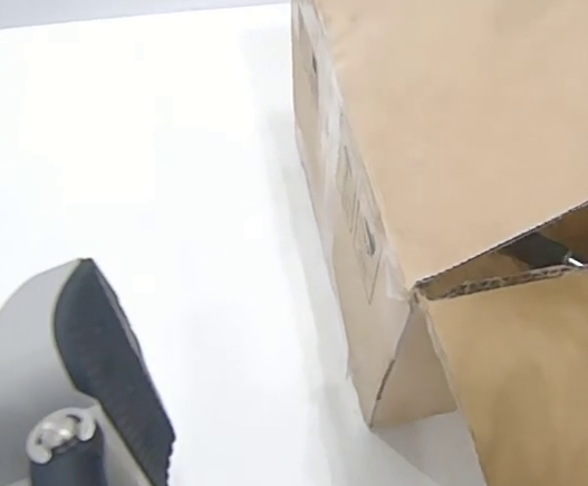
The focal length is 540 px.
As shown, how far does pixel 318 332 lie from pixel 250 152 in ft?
0.520

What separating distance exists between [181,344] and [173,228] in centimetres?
8.7

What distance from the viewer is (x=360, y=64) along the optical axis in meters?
0.229

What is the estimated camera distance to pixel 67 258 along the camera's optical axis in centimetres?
36.9

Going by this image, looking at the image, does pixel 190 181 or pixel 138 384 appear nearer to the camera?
pixel 138 384

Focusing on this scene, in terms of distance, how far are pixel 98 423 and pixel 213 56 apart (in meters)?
0.443

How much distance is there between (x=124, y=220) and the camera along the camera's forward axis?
38.6cm

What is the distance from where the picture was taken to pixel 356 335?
279mm

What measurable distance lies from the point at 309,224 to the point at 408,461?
0.174 m

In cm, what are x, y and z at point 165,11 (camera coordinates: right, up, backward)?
(-34.7, 62.7, -152.5)

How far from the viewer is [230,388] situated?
1.042ft

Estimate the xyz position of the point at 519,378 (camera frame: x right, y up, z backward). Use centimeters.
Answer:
(6.7, -4.0, -15.0)

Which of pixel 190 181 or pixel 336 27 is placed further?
pixel 190 181

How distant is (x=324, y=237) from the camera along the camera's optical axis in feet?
1.130

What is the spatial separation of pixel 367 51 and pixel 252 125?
21.6 cm

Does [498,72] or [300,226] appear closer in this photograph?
[498,72]

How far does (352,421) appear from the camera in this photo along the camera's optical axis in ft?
0.998

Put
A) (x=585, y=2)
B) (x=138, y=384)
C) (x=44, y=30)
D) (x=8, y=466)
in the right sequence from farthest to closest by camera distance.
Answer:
(x=44, y=30) > (x=585, y=2) > (x=138, y=384) > (x=8, y=466)

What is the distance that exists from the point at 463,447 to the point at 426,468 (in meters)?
0.025

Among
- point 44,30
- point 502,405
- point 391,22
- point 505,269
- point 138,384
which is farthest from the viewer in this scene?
point 44,30

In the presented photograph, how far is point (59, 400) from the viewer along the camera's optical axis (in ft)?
0.265

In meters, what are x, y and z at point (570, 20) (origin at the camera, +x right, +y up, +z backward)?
(0.094, 0.077, -0.175)

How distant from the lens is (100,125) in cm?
43.5
